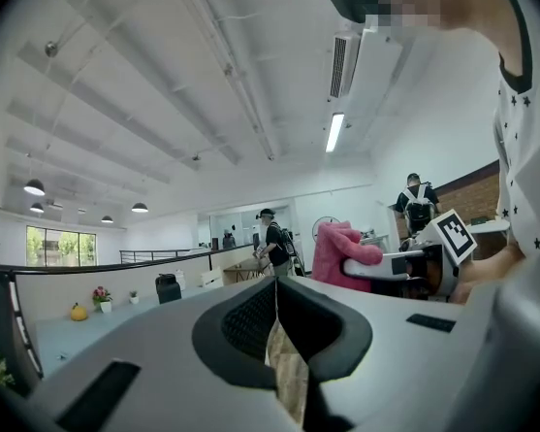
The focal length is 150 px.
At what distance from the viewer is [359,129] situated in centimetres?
279.9

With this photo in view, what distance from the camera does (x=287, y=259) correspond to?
2.144 m

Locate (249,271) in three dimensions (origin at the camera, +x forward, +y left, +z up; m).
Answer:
(2.013, 0.288, -0.787)

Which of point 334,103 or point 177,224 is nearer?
point 334,103

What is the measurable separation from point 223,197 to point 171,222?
7.395 ft

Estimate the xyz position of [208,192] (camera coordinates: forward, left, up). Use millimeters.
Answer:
(4566, 2016, 750)

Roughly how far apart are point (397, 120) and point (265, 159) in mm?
3612

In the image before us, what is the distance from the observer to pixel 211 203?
178.14 inches

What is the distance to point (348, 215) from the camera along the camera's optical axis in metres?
3.711

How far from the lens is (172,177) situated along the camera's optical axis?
15.616ft

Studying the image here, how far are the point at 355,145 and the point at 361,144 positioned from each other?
16.8 centimetres

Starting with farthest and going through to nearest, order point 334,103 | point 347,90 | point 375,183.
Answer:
1. point 375,183
2. point 334,103
3. point 347,90

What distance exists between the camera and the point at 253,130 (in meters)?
2.824

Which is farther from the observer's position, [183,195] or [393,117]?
[183,195]

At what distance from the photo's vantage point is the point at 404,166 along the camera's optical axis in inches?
91.38

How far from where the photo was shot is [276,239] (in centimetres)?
208.2

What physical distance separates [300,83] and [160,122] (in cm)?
296.1

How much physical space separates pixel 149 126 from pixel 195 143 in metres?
1.204

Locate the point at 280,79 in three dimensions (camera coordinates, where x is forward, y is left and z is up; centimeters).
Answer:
(178.7, -16.6, 220.7)

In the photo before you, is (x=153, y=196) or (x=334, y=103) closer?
(x=334, y=103)

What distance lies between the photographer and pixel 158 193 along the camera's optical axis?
4867mm

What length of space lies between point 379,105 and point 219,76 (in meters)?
2.980

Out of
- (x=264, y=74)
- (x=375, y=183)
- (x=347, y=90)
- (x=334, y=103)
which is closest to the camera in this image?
(x=347, y=90)
